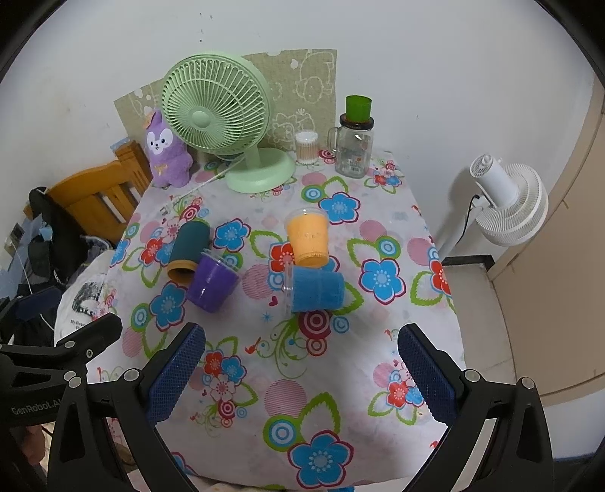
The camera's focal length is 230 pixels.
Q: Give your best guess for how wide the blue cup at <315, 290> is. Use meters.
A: 0.08 m
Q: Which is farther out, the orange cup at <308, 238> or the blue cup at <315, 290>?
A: the orange cup
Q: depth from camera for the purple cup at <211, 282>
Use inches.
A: 13 in
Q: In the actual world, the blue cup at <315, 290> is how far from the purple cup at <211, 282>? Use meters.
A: 0.15 m
